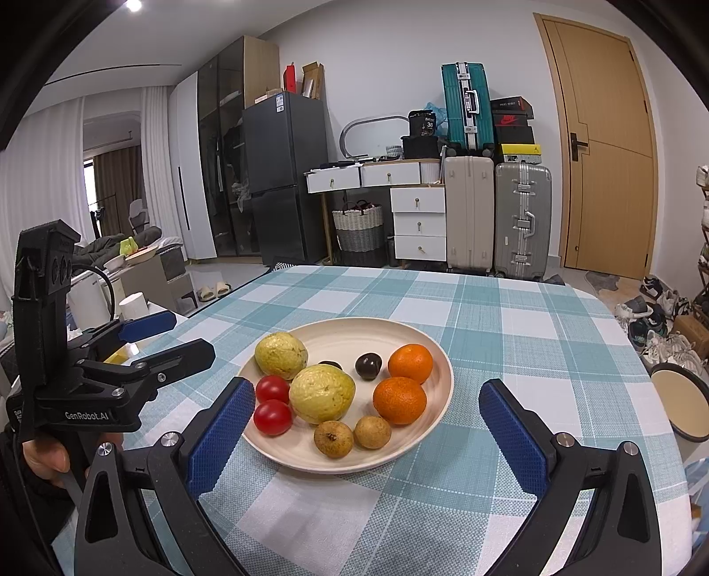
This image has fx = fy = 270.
Roughly how far is point 296,259 from point 286,495 in the actual scene? Answer: Roughly 228.1 centimetres.
Which of point 304,301 or point 286,495 is the shorter distance from the camera? Answer: Point 286,495.
Is point 230,356 farther from the camera than point 296,259? True or false? Answer: False.
How far apart are point 311,386 and point 230,356 in real space, point to point? Answer: Roughly 21.1 centimetres.
Looking at this photo, what's the depth of point 311,386? Answer: Roughly 20.7 centimetres.
